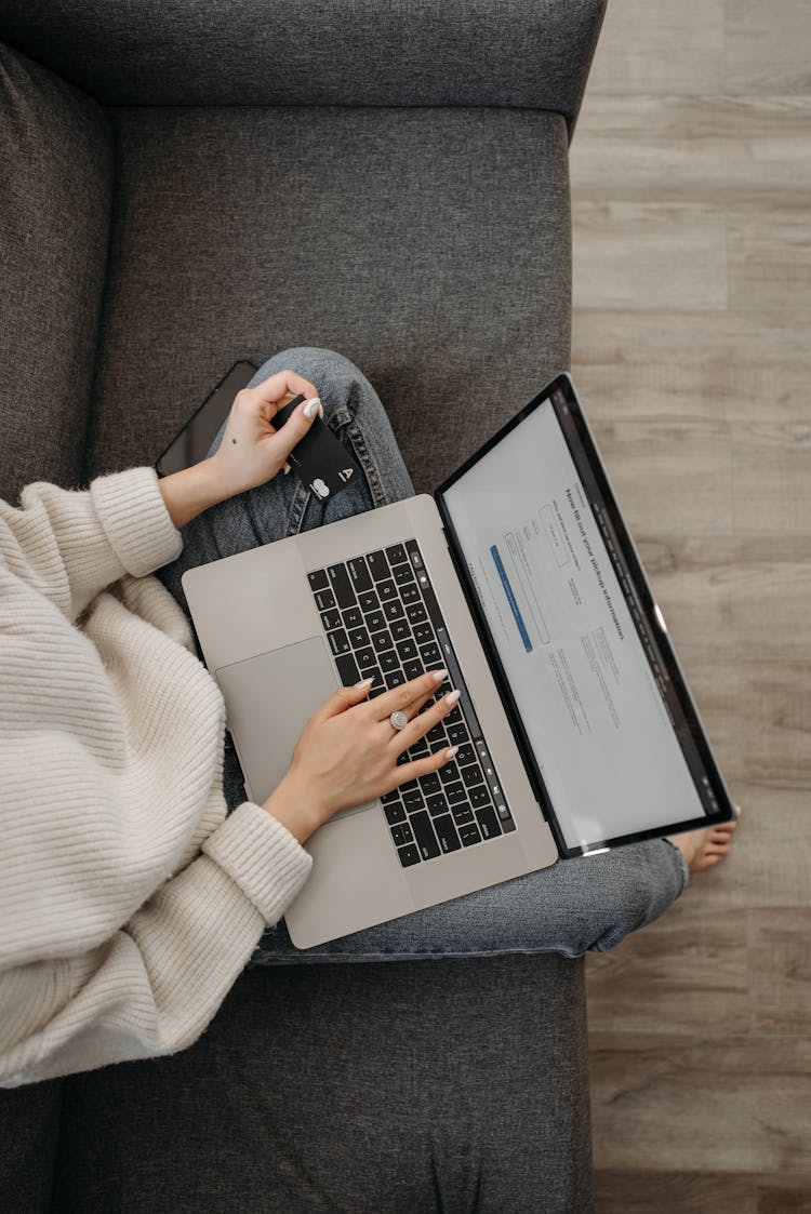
Tell me if the silver laptop at column 508, row 657 is wider than 20 cm. Reply YES or NO. YES
distance the ribbed cuff at column 260, row 858 and the silver laptop at column 508, row 657
(in centimetres) Round it. about 27 cm
Which is the more faraway one, the ribbed cuff at column 260, row 858 or the couch cushion at column 335, row 264? the couch cushion
Compute the real length of the laptop keyboard at column 393, row 655. (in centimetres) Round it. about 28 cm
